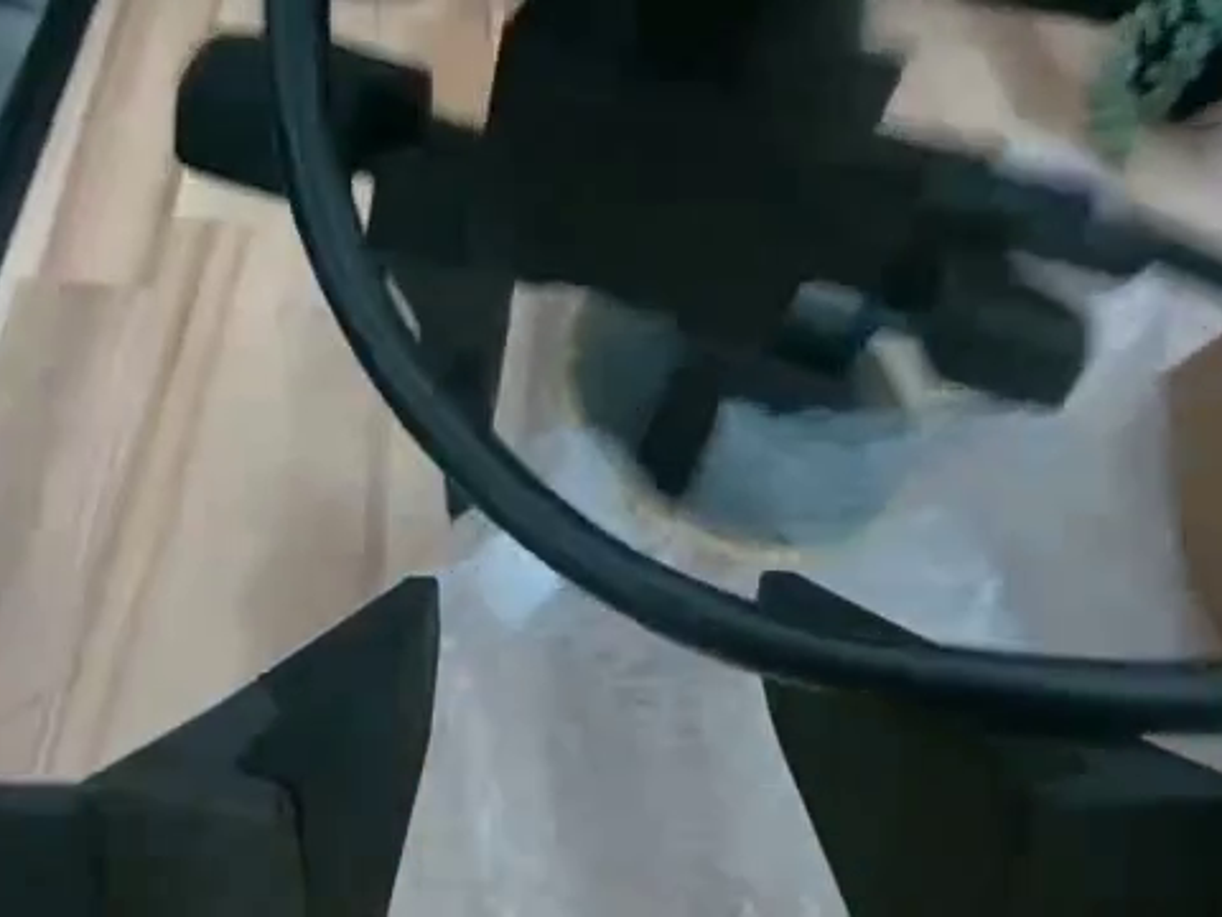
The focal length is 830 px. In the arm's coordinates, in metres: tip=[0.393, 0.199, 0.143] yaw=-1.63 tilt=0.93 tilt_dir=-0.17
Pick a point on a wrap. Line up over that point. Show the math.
Wrap: pixel (589, 739)
Going straight down, the gripper lands at: (478, 806)
Error right in the picture ~ 0.034 m
Error up in the picture ~ 0.021 m
Picture right, in the arm's axes = (cos(yaw), sin(yaw)) = (cos(-1.63), sin(-1.63)) = (-0.059, -0.998)
Picture up, in the arm's axes = (-sin(yaw), cos(yaw)) = (0.998, -0.059)
Move = error right * picture right + error up * picture up = 0.034 * (-0.059, -0.998) + 0.021 * (0.998, -0.059) = (0.019, -0.035) m
New position = tip + move = (0.393, 0.199) + (0.019, -0.035) = (0.412, 0.164) m
Length of the move = sqrt(0.019**2 + (-0.035)**2) = 0.040 m
Lined up to begin with (within 0.02 m)? 0.040 >= 0.02, so no
